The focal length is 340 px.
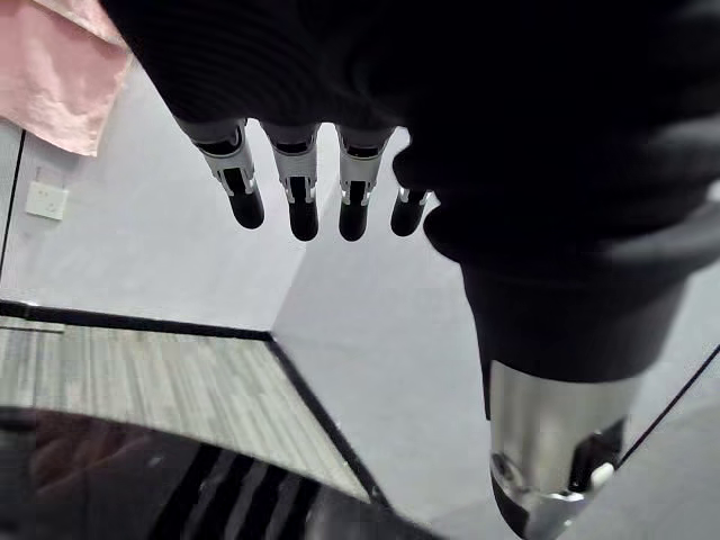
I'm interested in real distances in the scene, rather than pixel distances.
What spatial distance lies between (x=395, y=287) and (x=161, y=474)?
0.977m

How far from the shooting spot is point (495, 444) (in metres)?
0.111

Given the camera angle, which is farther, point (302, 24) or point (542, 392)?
point (542, 392)

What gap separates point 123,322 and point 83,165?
462 millimetres

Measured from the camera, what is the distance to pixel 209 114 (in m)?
0.092

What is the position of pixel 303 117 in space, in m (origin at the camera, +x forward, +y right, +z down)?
(0.072, -0.014, -0.035)

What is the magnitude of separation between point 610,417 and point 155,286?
48.07 inches

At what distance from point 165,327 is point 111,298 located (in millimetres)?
180

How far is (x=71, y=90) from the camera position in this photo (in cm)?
75.9

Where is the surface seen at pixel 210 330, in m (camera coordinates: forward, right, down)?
(1.221, -0.570, 0.177)

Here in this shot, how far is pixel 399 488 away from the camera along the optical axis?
953 mm

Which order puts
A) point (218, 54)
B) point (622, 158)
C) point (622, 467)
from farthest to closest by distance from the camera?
point (622, 467) > point (218, 54) > point (622, 158)

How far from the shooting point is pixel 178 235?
1.045 m

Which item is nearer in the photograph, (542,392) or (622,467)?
(542,392)

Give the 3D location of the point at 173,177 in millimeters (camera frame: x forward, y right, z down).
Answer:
(977, -562, -297)

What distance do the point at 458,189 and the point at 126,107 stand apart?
109.7cm

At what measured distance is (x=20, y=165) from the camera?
78.7 cm

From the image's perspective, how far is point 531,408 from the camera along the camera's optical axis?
94 mm

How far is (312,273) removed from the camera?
54.46 inches

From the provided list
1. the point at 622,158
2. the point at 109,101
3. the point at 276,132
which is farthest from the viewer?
the point at 109,101

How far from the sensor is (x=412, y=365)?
99.5cm

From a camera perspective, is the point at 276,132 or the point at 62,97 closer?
the point at 276,132

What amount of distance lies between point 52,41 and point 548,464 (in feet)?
3.614
